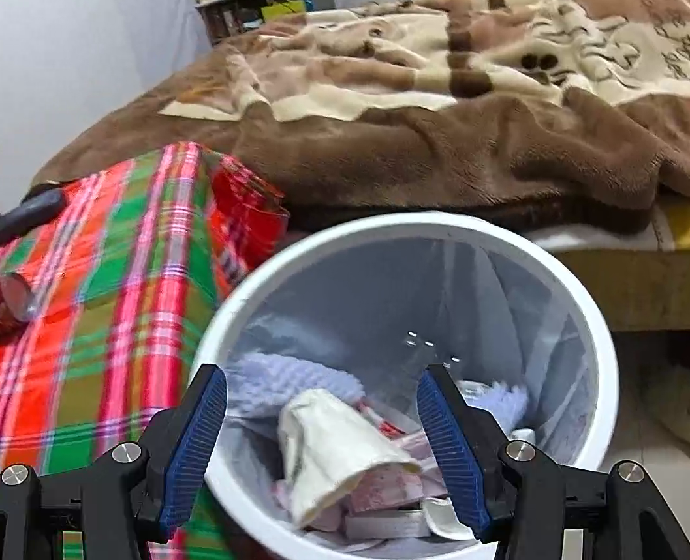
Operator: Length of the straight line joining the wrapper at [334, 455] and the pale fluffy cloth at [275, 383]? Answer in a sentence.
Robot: A string stretched from the wrapper at [334, 455] to the pale fluffy cloth at [275, 383] would measure 2.7 inches.
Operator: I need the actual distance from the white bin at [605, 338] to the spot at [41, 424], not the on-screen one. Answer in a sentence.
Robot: As the crow flies, the white bin at [605, 338] to the spot at [41, 424] is 14.4 inches.
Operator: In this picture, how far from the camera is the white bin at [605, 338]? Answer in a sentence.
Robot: As far as I can tell, the white bin at [605, 338] is 7.4 inches from the camera.
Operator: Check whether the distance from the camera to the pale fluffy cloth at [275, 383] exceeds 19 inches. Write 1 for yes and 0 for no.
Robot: 0
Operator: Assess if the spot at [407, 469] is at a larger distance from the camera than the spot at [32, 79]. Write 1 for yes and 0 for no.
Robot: 0
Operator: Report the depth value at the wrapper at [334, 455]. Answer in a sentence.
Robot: The distance between the lens and the wrapper at [334, 455] is 7.4 inches.
